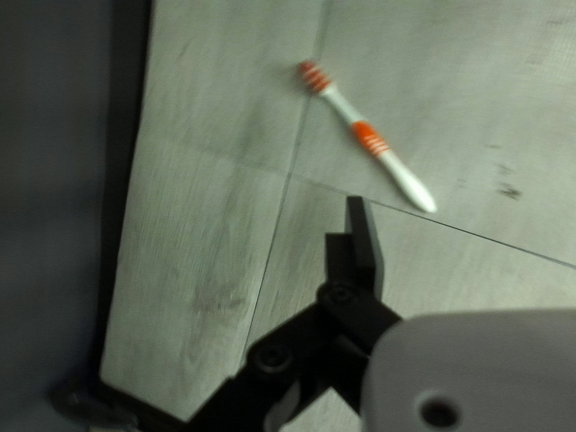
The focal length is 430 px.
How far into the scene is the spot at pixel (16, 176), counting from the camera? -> 40 centimetres.
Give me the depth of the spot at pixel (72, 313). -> 48 centimetres.
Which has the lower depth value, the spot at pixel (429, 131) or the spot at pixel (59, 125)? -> The spot at pixel (429, 131).
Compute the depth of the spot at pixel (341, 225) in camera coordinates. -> 37 centimetres.
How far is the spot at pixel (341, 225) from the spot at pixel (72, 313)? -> 31 centimetres.
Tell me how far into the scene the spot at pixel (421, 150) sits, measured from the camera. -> 34 centimetres.
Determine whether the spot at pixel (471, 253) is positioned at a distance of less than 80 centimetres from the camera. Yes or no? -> Yes.
